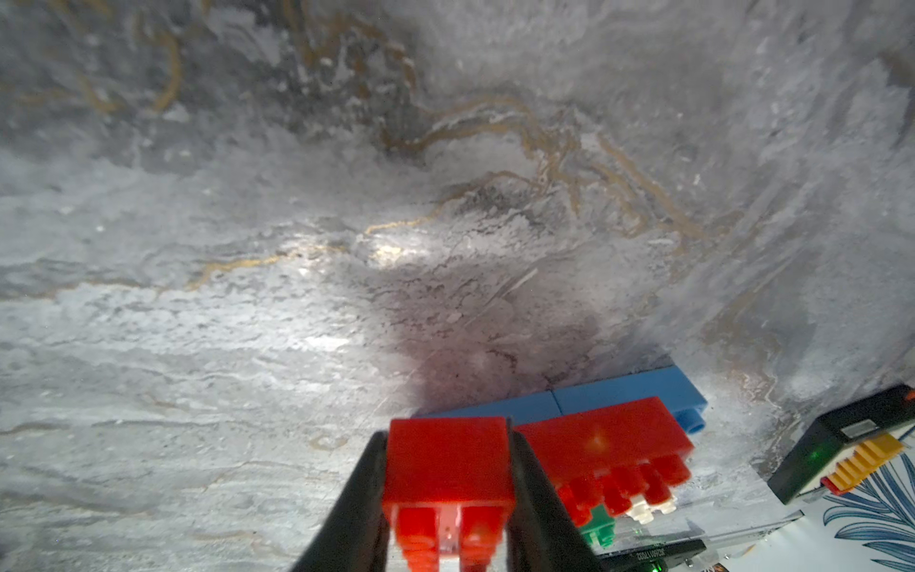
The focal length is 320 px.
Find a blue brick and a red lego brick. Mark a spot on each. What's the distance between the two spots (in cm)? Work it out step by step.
Blue brick: pixel (665, 384), depth: about 14.3 cm
Red lego brick: pixel (611, 454), depth: about 11.3 cm
Offset across the image: about 4.1 cm
Depth offset = 14.3 - 11.3 = 3.0 cm
Total distance = sqrt(offset across the image^2 + depth offset^2) = sqrt(4.1^2 + 3.0^2) = 5.1 cm
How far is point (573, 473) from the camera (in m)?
0.109
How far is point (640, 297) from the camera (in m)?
0.118
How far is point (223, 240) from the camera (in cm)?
7.7
